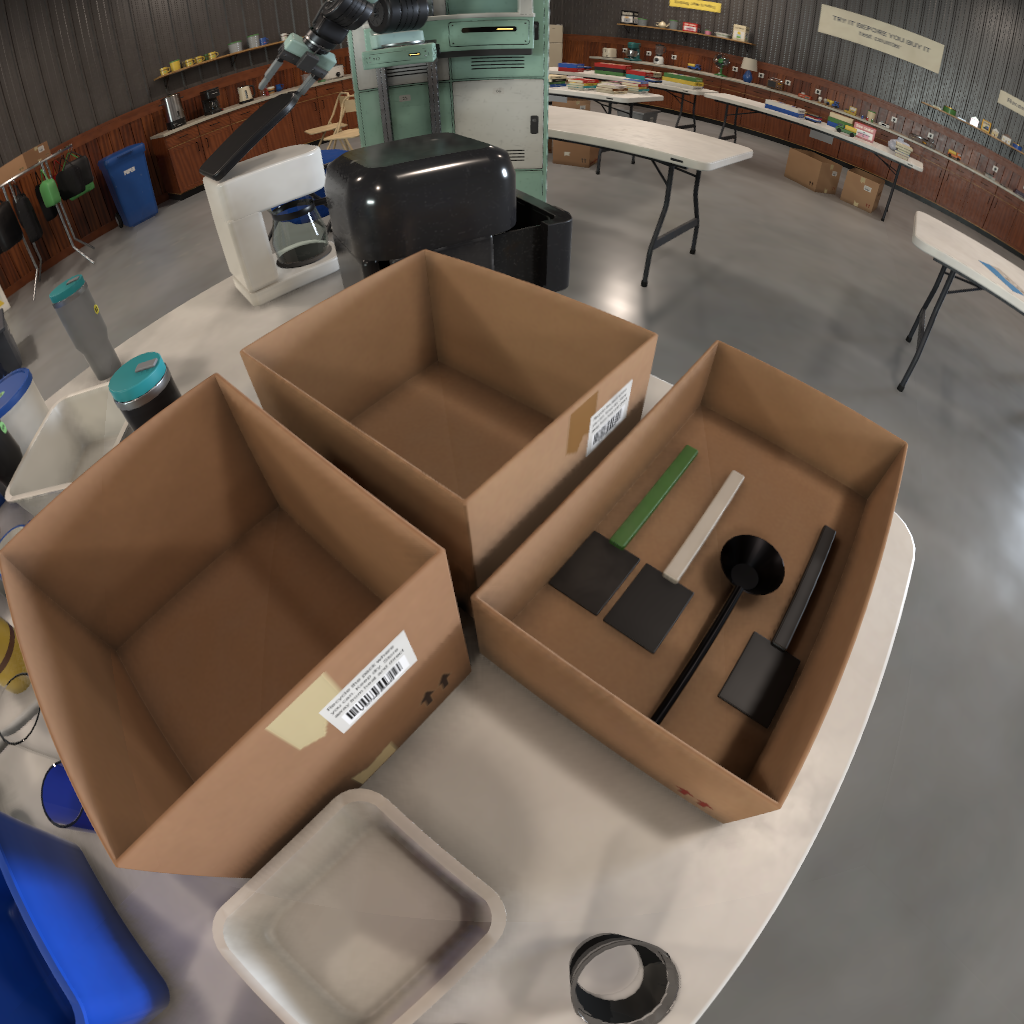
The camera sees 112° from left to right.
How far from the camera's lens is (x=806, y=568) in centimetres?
55.1

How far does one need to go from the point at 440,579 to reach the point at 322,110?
7159 mm

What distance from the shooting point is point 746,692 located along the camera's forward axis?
471mm

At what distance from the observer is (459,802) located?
42.3 cm

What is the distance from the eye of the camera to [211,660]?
498 mm

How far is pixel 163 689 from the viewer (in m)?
0.472

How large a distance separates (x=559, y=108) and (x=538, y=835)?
11.524ft

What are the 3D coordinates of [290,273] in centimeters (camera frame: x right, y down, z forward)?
(-48.5, -52.2, 99.1)

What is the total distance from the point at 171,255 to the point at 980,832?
547.9 cm

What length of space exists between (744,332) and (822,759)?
2228 mm

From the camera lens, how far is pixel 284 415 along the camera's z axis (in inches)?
21.35

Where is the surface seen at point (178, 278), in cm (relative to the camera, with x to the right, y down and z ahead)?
(-229.4, -160.6, 283.3)

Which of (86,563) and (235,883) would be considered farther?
(86,563)

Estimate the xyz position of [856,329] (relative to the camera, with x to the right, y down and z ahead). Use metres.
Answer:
(1.884, -0.998, 2.305)

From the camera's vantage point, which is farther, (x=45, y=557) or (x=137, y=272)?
(x=137, y=272)

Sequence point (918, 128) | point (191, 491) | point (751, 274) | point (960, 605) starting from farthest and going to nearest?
point (918, 128), point (751, 274), point (960, 605), point (191, 491)

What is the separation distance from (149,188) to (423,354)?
18.897 feet

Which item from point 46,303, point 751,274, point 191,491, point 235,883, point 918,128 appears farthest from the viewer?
point 918,128

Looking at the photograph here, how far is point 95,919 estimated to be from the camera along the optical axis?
0.880 feet

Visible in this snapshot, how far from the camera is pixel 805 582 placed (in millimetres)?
538

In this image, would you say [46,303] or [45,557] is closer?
[45,557]

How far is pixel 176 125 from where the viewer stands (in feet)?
12.244

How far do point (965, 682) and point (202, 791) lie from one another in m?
1.864
